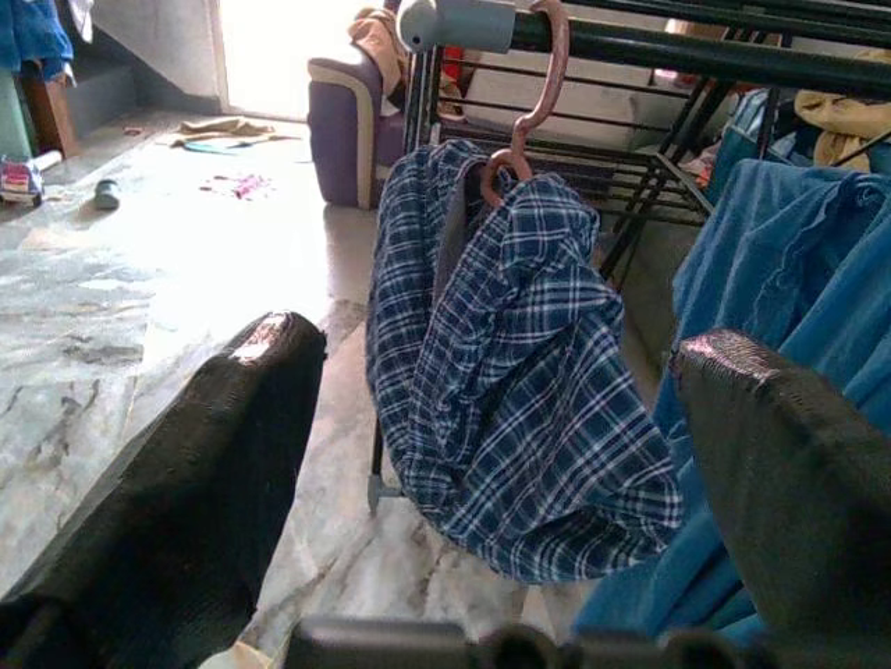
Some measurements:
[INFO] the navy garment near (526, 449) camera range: 32.5 centimetres
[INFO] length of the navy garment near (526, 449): 31.5 centimetres
